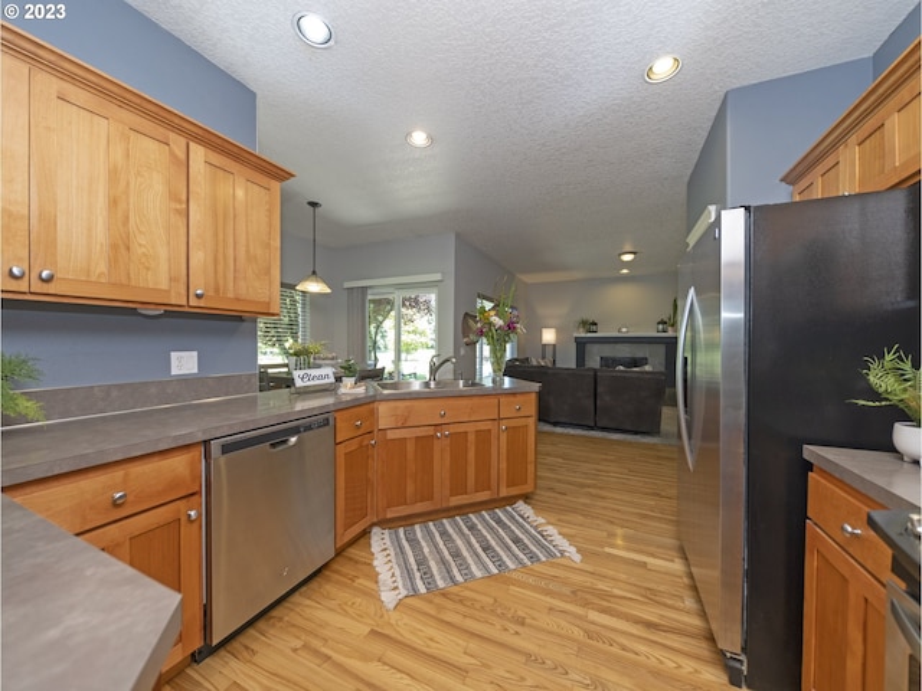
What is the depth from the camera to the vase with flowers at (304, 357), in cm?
268.0
